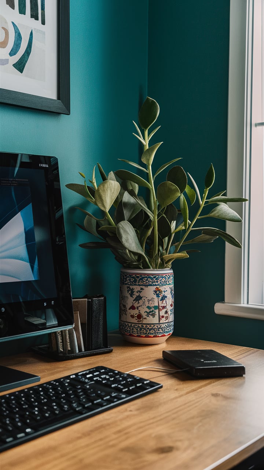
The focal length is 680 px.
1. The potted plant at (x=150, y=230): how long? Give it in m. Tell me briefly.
close to 0.5 m
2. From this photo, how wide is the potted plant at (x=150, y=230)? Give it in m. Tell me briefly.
It measures about 0.3 m.
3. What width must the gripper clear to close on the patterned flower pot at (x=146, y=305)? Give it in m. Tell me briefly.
That'd be about 0.1 m.
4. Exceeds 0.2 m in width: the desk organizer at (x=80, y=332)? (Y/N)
N
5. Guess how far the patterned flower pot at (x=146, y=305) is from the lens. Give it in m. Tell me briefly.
About 1.4 m from the camera.
